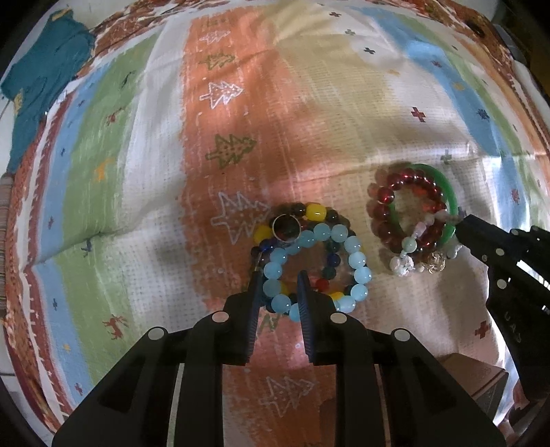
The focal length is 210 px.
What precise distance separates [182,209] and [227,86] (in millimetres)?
132

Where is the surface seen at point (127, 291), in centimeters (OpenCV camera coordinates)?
(-12.0, 5.1, 13.1)

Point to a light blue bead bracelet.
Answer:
[358,261]

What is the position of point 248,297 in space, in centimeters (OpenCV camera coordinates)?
(-1.4, 3.2, 9.2)

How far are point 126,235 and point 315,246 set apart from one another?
0.467ft

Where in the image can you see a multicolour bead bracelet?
(315, 211)

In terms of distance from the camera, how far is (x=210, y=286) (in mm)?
135

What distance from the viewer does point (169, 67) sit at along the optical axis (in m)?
0.181

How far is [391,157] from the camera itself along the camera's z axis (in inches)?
5.63

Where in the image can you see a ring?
(286, 228)

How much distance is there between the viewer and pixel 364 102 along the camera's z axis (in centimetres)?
16.1

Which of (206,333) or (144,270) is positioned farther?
(144,270)

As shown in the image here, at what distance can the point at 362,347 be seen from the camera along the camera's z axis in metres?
0.060

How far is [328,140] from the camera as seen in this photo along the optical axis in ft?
0.497

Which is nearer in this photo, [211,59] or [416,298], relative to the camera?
[416,298]

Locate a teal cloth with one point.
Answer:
(38, 86)

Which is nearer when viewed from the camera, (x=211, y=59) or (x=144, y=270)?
(x=144, y=270)

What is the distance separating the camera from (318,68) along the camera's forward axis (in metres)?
0.172

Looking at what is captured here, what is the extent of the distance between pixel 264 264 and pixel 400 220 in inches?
4.21

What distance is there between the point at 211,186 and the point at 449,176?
20.3 centimetres

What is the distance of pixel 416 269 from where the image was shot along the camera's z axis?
0.445 feet
